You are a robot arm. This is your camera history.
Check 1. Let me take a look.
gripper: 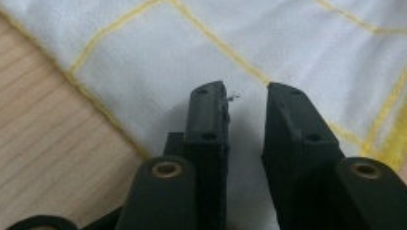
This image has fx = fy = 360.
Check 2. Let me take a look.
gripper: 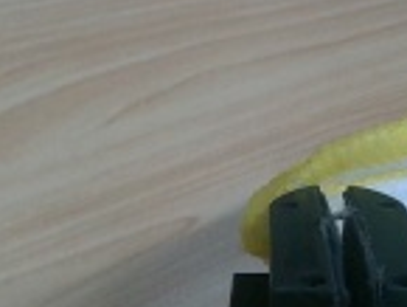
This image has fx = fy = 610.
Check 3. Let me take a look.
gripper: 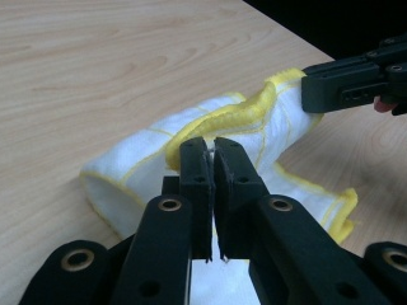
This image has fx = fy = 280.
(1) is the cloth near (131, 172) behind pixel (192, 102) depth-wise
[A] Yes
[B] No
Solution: B
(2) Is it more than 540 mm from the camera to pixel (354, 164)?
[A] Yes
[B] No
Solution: B
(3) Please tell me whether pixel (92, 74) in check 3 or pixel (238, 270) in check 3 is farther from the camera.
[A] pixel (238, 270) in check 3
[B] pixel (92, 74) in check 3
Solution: B
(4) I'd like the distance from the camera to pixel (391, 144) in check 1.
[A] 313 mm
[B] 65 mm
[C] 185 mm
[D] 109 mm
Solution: D
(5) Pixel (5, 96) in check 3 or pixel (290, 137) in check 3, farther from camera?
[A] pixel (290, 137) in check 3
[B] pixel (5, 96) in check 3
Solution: B
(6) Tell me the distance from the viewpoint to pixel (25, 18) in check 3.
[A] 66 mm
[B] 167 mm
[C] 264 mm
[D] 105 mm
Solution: C
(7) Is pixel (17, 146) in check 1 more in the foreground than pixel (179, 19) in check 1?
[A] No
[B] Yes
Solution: B
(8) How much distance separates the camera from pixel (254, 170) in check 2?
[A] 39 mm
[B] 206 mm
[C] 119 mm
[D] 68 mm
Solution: B
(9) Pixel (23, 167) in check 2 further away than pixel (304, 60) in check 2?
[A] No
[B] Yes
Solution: A
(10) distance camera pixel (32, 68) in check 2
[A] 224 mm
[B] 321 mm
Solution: A
